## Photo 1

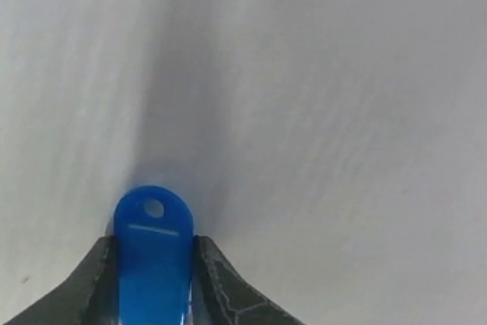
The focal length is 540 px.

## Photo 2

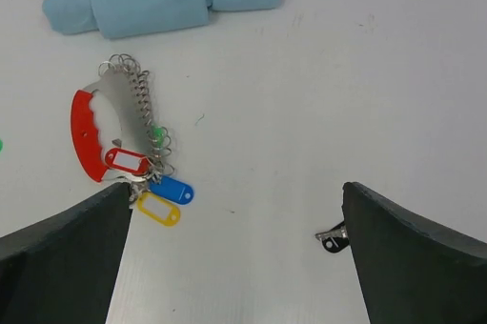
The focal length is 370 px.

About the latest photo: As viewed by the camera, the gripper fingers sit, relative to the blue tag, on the right.
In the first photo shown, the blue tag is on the left.
